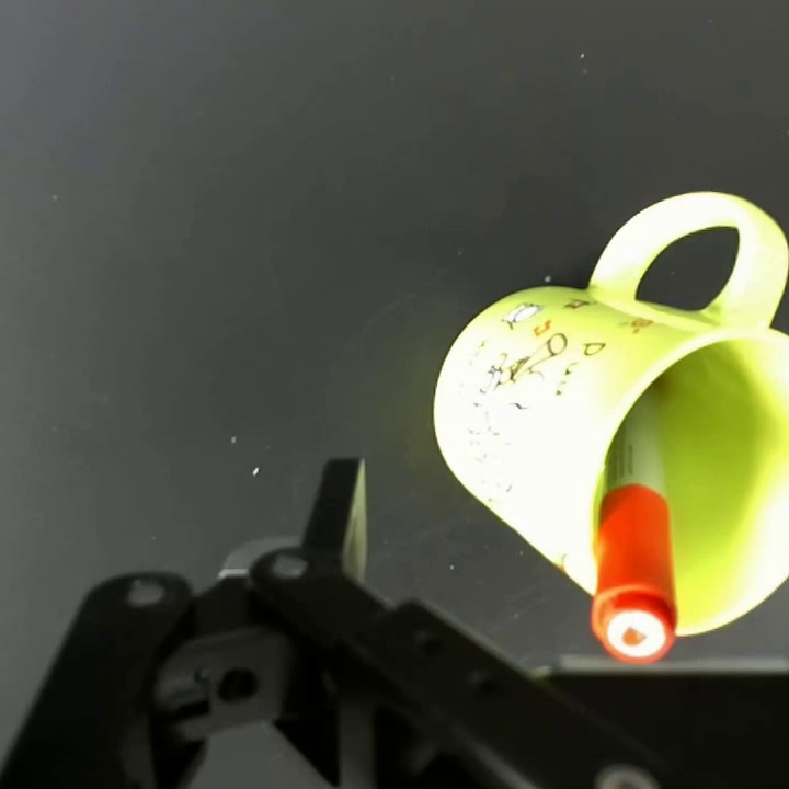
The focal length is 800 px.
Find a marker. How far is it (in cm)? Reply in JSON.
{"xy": [632, 604], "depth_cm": 17.4}
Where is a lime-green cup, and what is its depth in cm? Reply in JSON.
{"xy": [559, 354], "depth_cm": 22.7}
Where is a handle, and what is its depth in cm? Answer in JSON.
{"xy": [750, 294], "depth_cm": 22.4}
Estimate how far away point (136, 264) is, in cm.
23.5
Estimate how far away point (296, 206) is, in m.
0.249
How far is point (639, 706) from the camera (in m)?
0.090
